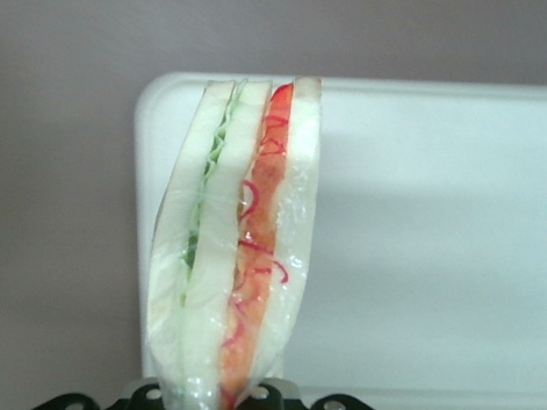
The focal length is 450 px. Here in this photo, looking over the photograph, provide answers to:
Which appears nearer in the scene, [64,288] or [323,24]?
[323,24]

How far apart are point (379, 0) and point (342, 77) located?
0.186ft

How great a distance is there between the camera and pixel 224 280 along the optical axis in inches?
5.05

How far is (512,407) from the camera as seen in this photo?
1.285ft

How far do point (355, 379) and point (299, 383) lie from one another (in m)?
0.048

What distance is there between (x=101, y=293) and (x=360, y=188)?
0.720ft

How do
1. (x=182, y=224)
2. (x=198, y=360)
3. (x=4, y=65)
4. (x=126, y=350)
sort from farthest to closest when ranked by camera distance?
(x=126, y=350)
(x=4, y=65)
(x=182, y=224)
(x=198, y=360)

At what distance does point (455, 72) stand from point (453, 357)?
0.748ft

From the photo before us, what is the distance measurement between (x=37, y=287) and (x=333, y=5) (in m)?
0.309

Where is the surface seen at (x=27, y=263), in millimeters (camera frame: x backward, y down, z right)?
(-344, 46, -194)

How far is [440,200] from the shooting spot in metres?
0.348

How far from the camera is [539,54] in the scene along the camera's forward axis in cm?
33.1

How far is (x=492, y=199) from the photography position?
0.350 meters

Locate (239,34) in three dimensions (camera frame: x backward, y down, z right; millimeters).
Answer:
(-318, -120, -24)

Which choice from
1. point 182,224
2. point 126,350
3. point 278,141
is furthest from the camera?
point 126,350

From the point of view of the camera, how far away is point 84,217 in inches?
13.34

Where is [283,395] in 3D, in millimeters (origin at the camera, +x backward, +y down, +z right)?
(-121, 52, 3)

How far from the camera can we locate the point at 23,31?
309 millimetres

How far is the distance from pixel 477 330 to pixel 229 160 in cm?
30.7

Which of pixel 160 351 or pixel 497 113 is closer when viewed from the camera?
pixel 160 351

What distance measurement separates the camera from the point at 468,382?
38.4 centimetres

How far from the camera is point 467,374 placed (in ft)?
1.255
